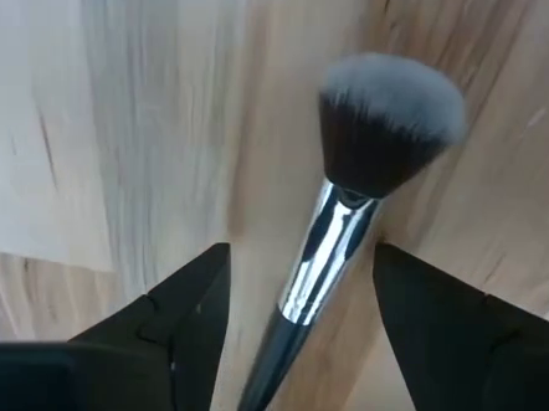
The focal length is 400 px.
fingertip distance (the fluffy-headed brush at column 358, row 190): 2.8 cm
